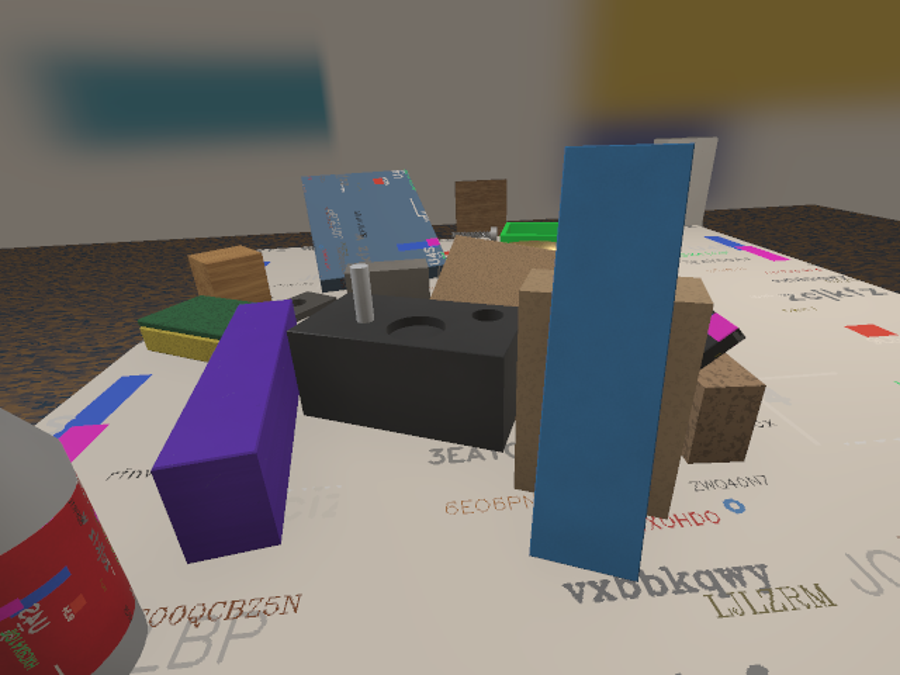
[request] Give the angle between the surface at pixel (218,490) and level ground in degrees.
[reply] 90°
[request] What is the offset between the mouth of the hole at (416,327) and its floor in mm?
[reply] 7 mm
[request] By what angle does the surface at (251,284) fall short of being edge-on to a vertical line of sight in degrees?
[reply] 0°
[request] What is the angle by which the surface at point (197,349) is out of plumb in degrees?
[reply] 0°
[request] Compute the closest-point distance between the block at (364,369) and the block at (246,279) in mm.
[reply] 201 mm
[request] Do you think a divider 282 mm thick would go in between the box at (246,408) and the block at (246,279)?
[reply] No
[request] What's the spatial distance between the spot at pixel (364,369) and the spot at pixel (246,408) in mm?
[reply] 74 mm
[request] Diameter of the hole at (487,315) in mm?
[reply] 21 mm
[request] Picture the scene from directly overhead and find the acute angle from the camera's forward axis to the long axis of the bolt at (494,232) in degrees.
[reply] 86°
